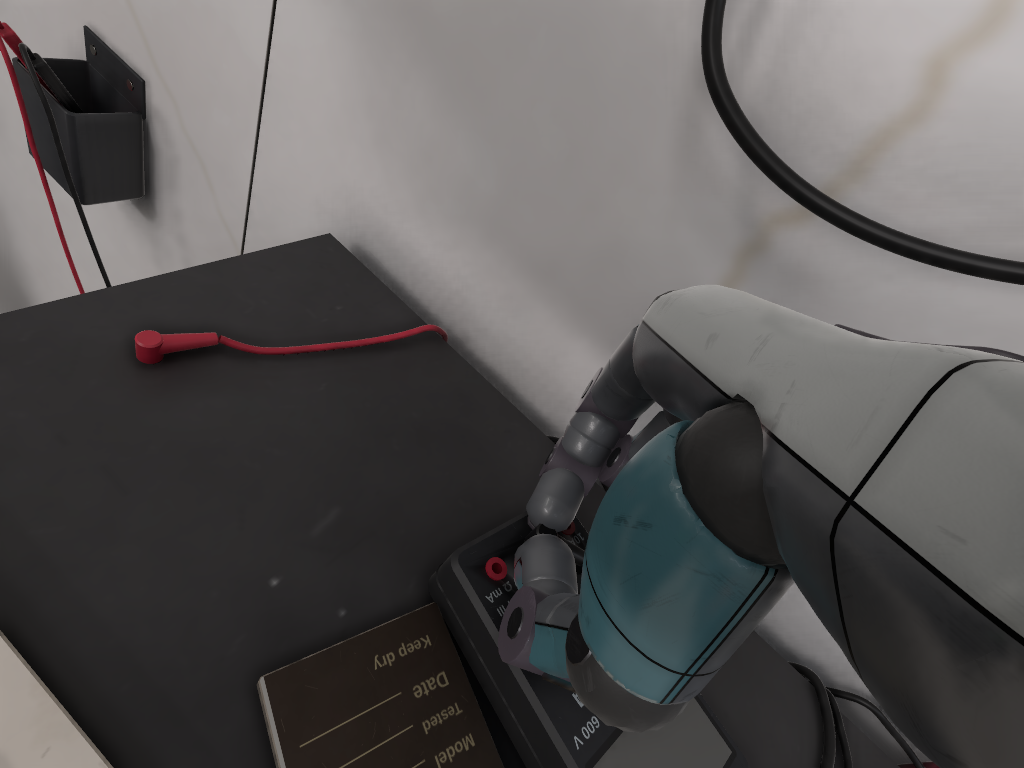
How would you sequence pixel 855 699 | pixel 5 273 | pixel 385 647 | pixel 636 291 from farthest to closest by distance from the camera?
pixel 5 273 > pixel 855 699 > pixel 636 291 > pixel 385 647

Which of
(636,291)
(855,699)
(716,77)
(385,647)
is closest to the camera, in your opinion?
(716,77)

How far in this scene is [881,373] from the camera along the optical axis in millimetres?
75

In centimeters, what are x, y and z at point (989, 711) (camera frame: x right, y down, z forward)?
(5.0, 3.5, 5.4)

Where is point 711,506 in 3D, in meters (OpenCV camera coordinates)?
(0.035, 0.021, 0.090)

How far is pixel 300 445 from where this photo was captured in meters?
0.215

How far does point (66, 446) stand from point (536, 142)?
218 millimetres

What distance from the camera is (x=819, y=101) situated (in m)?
0.177

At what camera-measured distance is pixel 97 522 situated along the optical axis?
166mm

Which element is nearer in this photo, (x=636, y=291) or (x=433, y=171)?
(x=636, y=291)

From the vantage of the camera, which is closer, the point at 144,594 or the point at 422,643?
the point at 144,594

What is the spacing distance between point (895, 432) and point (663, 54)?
182mm

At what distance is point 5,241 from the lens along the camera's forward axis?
2.189 feet

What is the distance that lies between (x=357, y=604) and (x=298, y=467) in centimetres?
5.9

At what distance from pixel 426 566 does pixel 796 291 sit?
0.602 ft

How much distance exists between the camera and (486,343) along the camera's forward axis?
11.90 inches

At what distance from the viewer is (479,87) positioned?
23.9 centimetres

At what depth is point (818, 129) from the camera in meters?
0.180

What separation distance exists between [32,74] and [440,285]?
28.2 cm

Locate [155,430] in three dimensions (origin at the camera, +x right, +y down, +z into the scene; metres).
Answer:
(-0.133, 0.017, 0.192)

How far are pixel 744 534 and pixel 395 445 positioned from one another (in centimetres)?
17.5

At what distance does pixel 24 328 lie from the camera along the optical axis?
194mm

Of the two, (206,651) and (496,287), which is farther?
(496,287)
